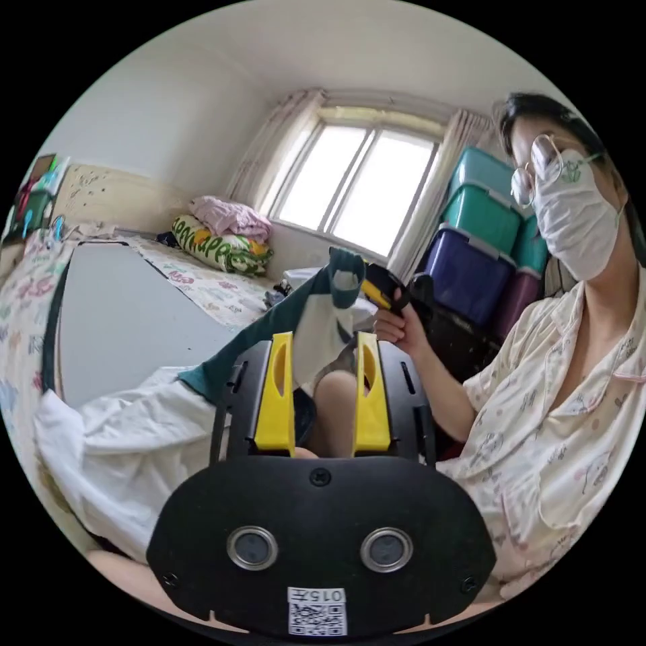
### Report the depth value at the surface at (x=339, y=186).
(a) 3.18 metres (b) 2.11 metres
b

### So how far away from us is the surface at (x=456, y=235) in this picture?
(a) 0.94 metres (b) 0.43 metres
a

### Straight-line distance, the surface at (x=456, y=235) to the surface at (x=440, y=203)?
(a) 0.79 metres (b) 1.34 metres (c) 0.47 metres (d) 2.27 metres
a

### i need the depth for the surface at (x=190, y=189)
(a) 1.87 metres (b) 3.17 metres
a

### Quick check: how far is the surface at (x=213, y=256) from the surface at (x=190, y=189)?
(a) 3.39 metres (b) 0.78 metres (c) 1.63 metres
c

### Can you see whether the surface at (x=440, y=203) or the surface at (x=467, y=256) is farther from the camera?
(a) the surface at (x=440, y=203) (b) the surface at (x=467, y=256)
a

